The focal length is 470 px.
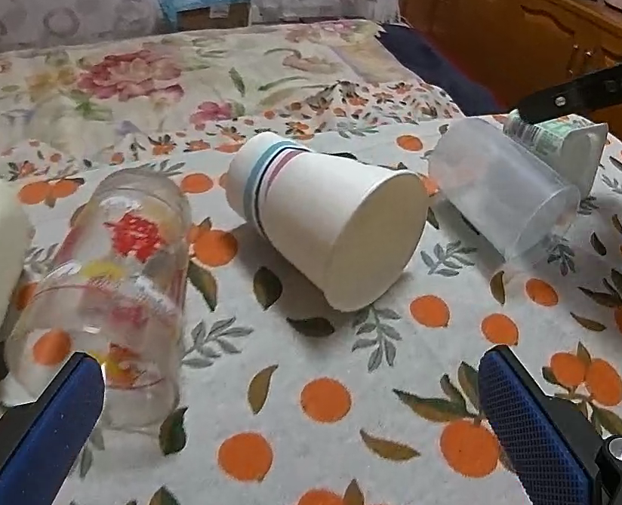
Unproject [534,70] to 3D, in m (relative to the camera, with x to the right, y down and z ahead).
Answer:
(0.808, -0.635, 1.430)

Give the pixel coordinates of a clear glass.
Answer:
[120,306]

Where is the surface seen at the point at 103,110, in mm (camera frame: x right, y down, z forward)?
(-444, -299, 888)

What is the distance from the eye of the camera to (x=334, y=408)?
0.186 metres

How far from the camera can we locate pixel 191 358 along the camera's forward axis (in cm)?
19.8

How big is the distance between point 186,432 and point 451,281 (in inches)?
6.09

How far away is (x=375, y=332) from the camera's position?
0.710 feet

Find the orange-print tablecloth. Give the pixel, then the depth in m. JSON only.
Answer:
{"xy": [369, 435], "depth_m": 0.178}

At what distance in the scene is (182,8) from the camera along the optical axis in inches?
64.32

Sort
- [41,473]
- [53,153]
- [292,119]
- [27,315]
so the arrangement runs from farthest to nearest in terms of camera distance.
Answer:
1. [292,119]
2. [53,153]
3. [27,315]
4. [41,473]

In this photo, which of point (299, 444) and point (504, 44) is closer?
point (299, 444)

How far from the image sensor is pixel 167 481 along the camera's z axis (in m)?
0.157

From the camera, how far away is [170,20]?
1.631 metres

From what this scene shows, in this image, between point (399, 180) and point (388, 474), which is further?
point (399, 180)

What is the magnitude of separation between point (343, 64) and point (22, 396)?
1130 millimetres

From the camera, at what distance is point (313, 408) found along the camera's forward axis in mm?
186

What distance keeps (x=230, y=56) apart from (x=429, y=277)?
1.046m

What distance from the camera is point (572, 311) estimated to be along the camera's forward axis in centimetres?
23.1

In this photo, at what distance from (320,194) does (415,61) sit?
45.23 inches
